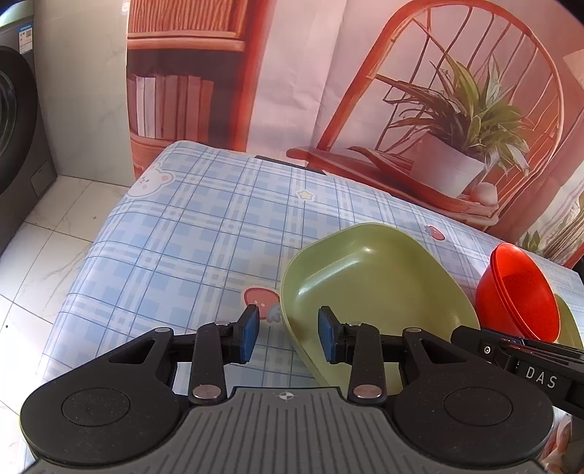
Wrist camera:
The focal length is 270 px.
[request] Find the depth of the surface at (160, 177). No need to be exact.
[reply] 10 in
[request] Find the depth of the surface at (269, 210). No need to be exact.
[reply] 10 in
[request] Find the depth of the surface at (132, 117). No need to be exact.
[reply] 14 in
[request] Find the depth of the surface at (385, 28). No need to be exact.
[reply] 10 in
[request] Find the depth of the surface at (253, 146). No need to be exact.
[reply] 15 in
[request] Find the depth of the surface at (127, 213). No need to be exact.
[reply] 8 in
